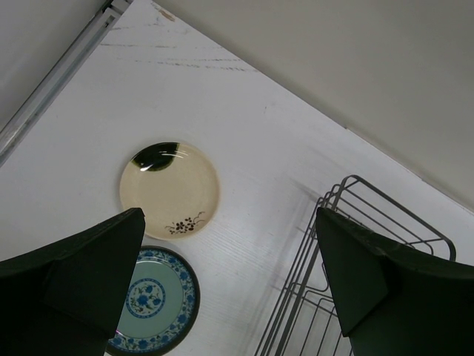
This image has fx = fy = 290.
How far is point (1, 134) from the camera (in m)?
0.40
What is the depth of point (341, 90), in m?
0.53
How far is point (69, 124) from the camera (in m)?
0.42
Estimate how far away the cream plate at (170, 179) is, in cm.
44.1
